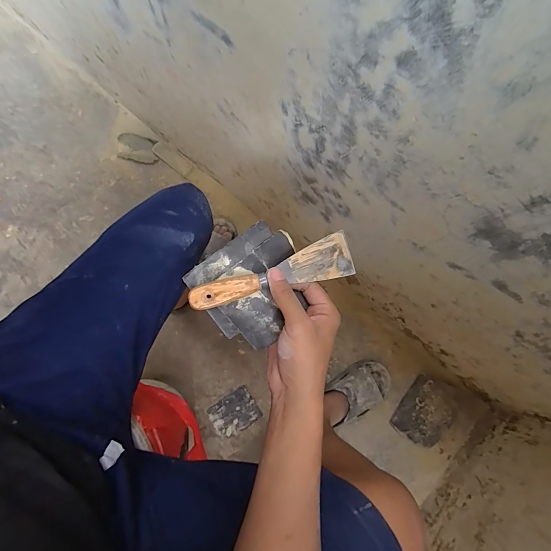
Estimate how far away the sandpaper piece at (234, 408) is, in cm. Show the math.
Edges: (213, 427), (255, 400)
Actual size across the line of sight ≈ 12.8 cm
Size in pixels = √((255 - 213)² + (427 - 400)²) = 50 px
Focal length ≈ 350 px
Depth = focal length · actual size / size in pixels = 350 · 12.8 / 50 = 89.6 cm
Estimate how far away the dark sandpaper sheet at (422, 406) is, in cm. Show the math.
Edges: (446, 384), (408, 438)
Actual size across the line of sight ≈ 16.6 cm
Size in pixels = √((446 - 408)² + (438 - 384)²) = 66 px
Depth = focal length · actual size / size in pixels = 350 · 16.6 / 66 = 88.0 cm
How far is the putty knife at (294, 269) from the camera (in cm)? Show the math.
Edges: (189, 305), (350, 252)
Actual size across the line of sight ≈ 17.7 cm
Size in pixels = √((350 - 189)² + (305 - 252)²) = 169 px
Depth = focal length · actual size / size in pixels = 350 · 17.7 / 169 = 36.7 cm
